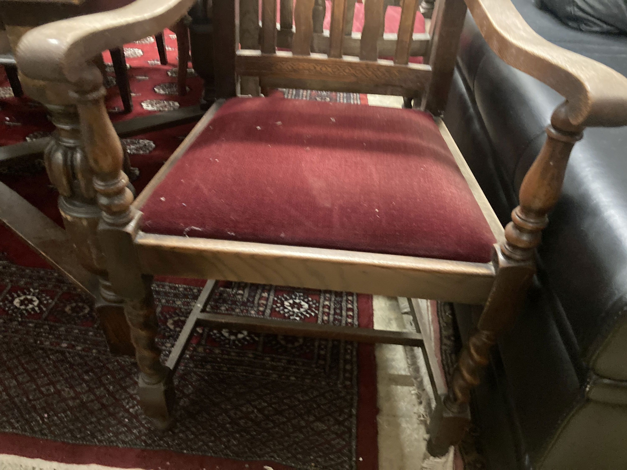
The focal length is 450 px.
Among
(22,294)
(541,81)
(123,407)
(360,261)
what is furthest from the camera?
(22,294)

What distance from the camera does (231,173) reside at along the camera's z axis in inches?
27.0

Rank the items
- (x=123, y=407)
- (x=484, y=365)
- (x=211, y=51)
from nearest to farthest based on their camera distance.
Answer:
(x=484, y=365)
(x=123, y=407)
(x=211, y=51)

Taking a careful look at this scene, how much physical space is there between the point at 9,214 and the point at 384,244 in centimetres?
96

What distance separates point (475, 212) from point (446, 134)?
0.95 ft

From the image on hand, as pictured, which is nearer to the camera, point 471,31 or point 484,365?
point 484,365

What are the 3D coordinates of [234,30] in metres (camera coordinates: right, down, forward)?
(-0.16, -0.42, 0.91)

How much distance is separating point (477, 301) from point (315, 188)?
290 millimetres

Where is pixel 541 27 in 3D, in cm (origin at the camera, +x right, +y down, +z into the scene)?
(66, -60, 129)

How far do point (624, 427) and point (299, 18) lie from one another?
90cm

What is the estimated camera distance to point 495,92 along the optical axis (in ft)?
3.33

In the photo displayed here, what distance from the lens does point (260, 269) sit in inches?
25.4

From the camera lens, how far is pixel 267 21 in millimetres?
923

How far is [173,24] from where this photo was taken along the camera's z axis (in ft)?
2.21

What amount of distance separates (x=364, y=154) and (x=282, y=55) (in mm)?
333

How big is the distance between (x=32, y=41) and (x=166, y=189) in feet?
0.83

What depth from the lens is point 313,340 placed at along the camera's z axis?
3.65ft

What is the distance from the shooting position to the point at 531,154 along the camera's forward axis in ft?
2.56

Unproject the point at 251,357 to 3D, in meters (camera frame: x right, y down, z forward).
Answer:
(-0.15, 0.29, 1.05)

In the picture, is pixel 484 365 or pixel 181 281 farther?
pixel 181 281

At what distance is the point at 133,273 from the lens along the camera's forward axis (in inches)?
26.4

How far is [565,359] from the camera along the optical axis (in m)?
0.62

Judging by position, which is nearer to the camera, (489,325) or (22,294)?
(489,325)
